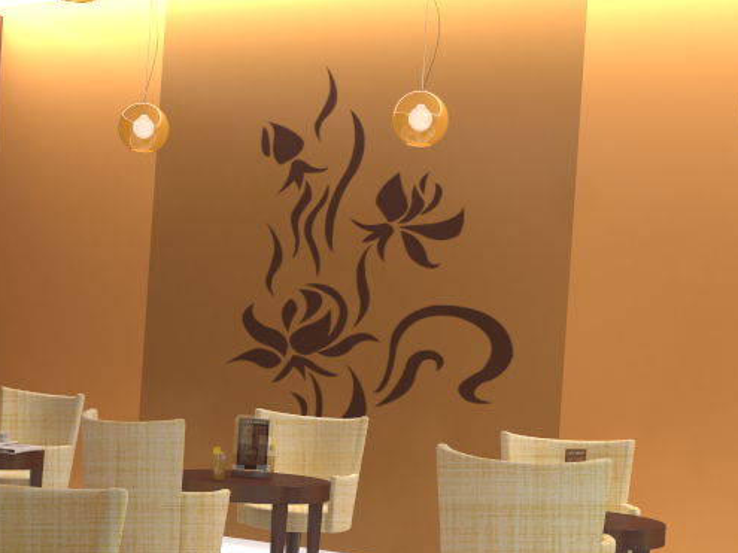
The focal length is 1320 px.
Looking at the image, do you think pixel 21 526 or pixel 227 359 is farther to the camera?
pixel 227 359

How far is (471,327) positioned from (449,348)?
20cm

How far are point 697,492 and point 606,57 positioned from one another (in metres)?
2.61

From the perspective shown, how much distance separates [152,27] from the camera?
9528mm

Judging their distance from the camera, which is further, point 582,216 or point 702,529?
point 582,216

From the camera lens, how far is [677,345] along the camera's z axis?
762 centimetres

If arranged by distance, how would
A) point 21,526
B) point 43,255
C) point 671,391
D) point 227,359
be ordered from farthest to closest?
point 43,255 → point 227,359 → point 671,391 → point 21,526

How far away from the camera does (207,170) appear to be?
363 inches

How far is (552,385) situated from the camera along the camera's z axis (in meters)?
7.94

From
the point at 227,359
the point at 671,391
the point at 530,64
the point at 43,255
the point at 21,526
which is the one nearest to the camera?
the point at 21,526

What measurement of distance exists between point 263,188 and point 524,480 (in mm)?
4352

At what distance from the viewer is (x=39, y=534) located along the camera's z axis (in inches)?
117

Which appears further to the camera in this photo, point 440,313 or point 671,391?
point 440,313

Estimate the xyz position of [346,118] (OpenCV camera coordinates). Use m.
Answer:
(-0.15, -1.03, 8.74)

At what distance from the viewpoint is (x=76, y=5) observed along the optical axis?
9863 millimetres

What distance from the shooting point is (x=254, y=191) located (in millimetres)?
9018

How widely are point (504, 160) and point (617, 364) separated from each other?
1449 millimetres

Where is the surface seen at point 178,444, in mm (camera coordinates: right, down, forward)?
(-879, 776, 6043)

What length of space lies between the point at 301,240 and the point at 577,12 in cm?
228

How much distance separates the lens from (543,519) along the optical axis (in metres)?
5.08

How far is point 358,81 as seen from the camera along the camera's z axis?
28.6ft

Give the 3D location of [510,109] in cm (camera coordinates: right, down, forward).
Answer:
(87, -102, 823)

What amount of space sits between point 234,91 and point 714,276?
11.6 feet
